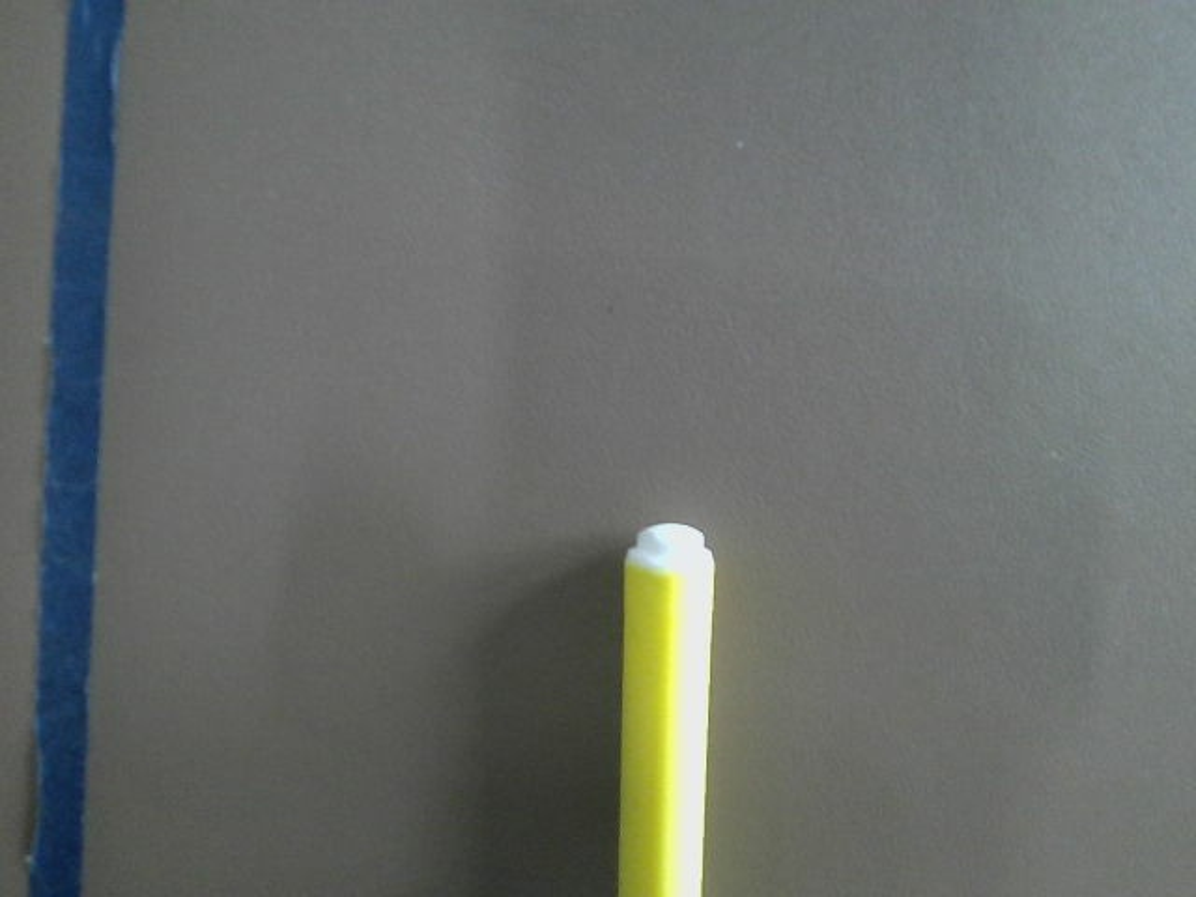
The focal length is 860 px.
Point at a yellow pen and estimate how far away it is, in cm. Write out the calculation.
Pixel: (669, 561)
Edges: (624, 709), (708, 711)
Size in the image = sqrt((708 - 624)**2 + (711 - 709)**2) = 84 px
Real size ~ 1.5 cm
Distance = focal length * real size / size in the image = 860 * 1.5 / 84 = 15.4 cm
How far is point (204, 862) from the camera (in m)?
0.165
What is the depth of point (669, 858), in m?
0.156
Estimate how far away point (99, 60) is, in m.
0.152
